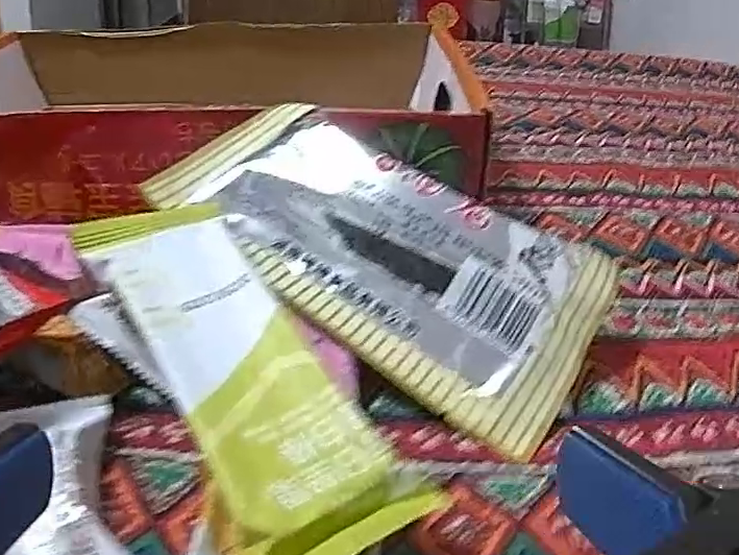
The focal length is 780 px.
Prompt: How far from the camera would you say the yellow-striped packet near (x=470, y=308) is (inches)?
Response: 10.5 inches, roughly.

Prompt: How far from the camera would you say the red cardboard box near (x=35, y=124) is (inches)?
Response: 14.0 inches, roughly.

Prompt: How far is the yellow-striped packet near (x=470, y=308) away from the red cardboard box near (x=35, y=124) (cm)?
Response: Roughly 22.3 centimetres.

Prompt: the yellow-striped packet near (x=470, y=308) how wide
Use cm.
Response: About 6.9 centimetres across.

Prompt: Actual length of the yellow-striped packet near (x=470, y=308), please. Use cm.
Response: Probably 17.0 centimetres.

